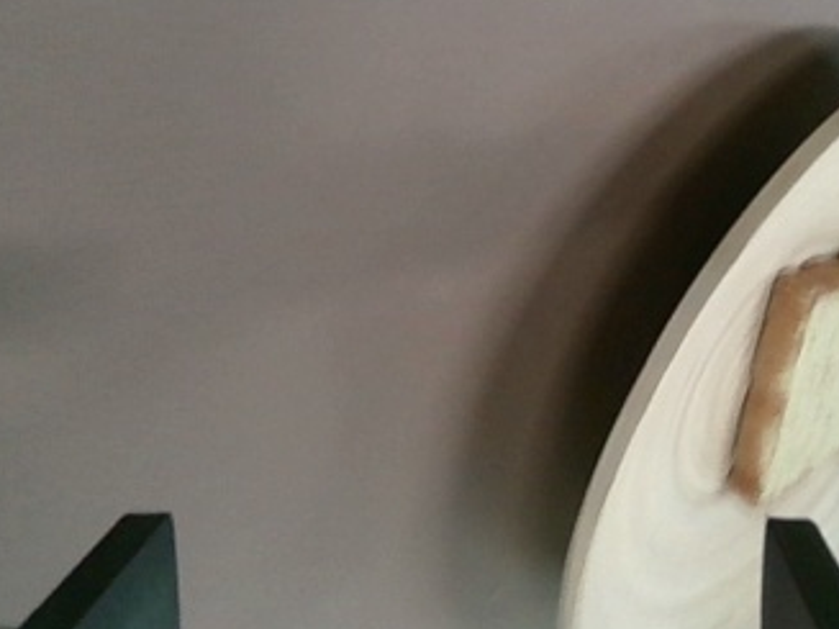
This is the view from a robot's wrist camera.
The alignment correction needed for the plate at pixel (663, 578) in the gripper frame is 0.061 m right and 0.103 m down.
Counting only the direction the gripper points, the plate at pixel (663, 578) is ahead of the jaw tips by 0.210 m.
